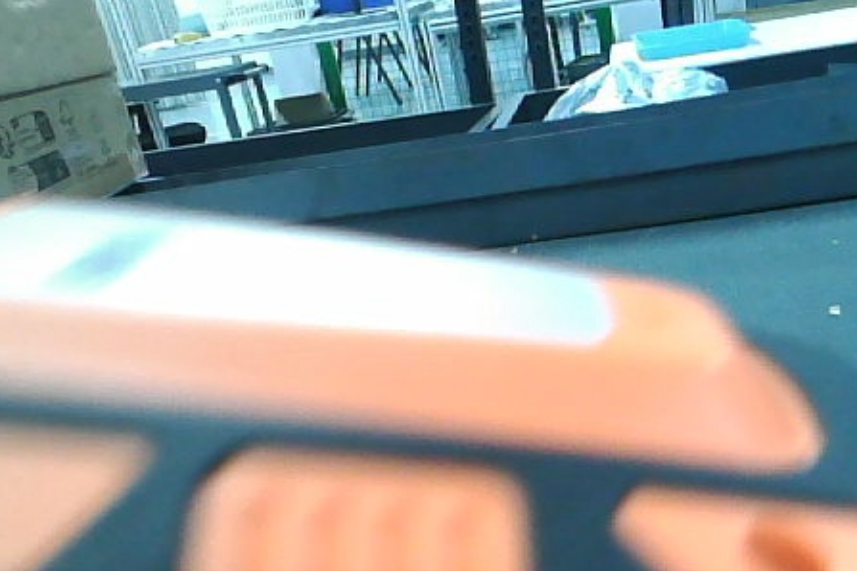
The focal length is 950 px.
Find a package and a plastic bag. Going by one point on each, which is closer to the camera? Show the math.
Package: pixel (62, 138), depth ≈ 89.7 cm
Plastic bag: pixel (620, 87), depth ≈ 146.4 cm
Comparison: 89.7 < 146.4
Answer: package
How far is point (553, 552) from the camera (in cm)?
6.1
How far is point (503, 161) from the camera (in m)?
0.712
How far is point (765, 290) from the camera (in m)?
0.568
